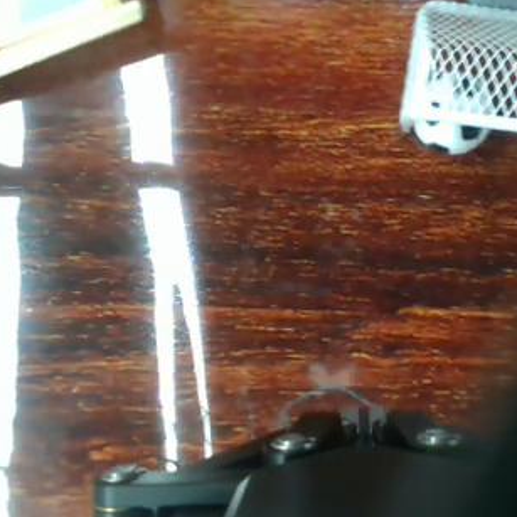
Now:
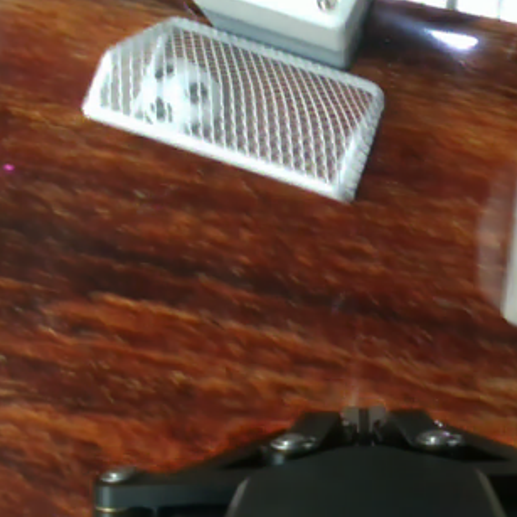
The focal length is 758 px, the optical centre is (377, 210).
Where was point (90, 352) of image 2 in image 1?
[409, 370]
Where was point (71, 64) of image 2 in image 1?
[328, 74]
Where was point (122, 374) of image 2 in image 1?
[446, 387]
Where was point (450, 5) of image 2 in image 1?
out of view
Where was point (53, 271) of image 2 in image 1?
[353, 294]
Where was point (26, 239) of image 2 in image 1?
[319, 266]
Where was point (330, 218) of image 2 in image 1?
out of view
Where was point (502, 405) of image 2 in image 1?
out of view
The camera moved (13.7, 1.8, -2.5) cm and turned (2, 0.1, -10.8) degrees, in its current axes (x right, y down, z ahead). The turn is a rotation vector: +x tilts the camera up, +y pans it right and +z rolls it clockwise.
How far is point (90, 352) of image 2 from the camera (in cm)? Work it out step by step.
In image 1: (409, 370)
Lens distortion: small
Without the rotation = (409, 370) rotated by (-2, -0.1, 10.8) degrees = (375, 401)
Disparity in x = 375 - 90 = 285 px
Pixels from centre = 375 - 377 = -2 px
Depth = (focal length * move right - pixels from centre * move ahead) / disparity = (758 * 13.7 - (-2) * (-2.5)) / 285 = (10384.6 - 5) / 285 = 10379.6 / 285 = 36.4 cm
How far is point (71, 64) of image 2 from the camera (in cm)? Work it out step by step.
In image 1: (328, 74)
Lens distortion: small
Without the rotation = (328, 74) rotated by (-2, -0.1, 10.8) degrees = (351, 94)
Disparity in x = 351 - 71 = 280 px
Pixels from centre = 351 - 377 = -26 px
Depth = (focal length * move right - pixels from centre * move ahead) / disparity = (758 * 13.7 - (-26) * (-2.5)) / 280 = (10384.6 - 65) / 280 = 10319.6 / 280 = 36.9 cm
